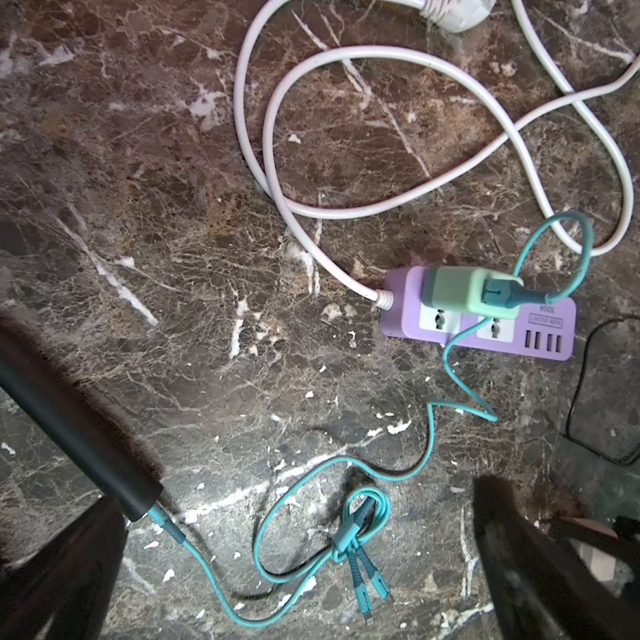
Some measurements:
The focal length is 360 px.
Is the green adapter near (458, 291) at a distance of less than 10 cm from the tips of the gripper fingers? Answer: No
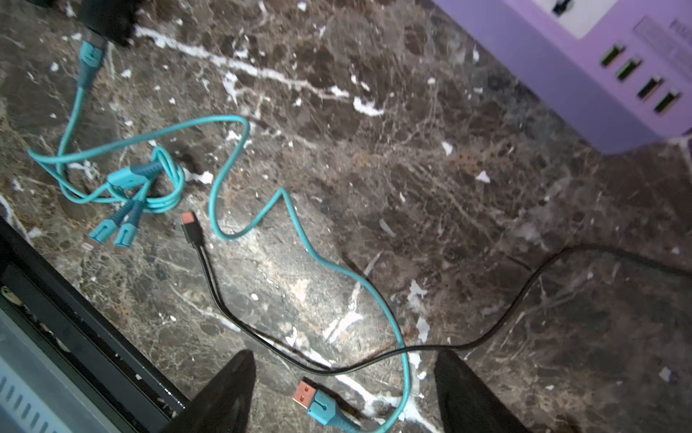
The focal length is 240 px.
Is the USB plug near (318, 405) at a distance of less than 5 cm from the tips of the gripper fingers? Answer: No
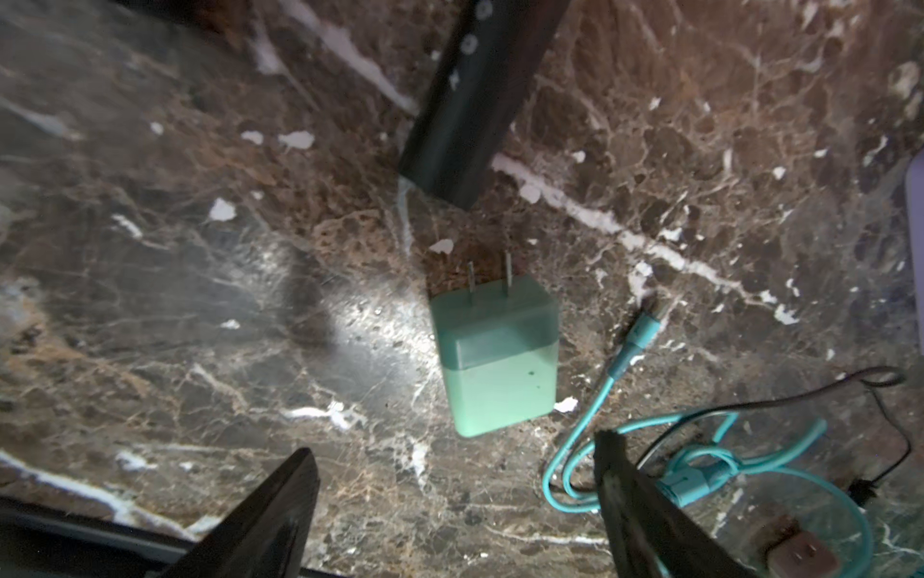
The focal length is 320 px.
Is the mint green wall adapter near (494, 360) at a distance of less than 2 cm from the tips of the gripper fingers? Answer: No
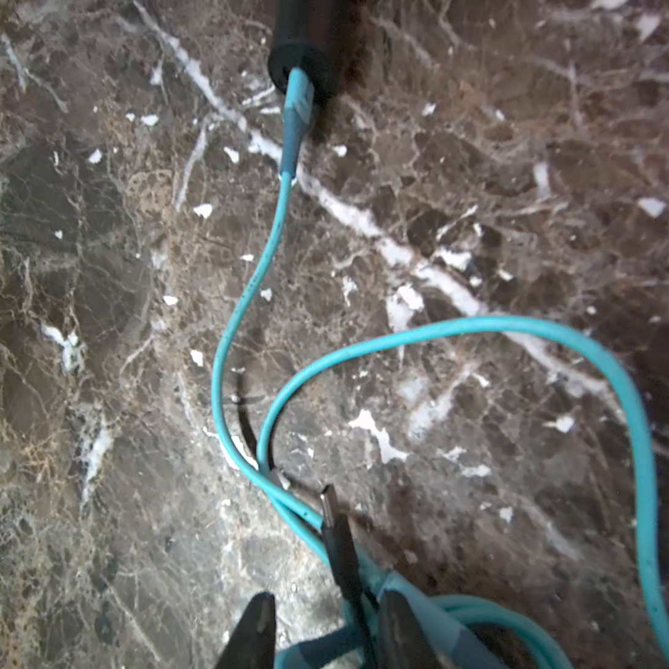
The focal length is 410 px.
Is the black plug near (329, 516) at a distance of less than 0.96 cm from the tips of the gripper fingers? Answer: No
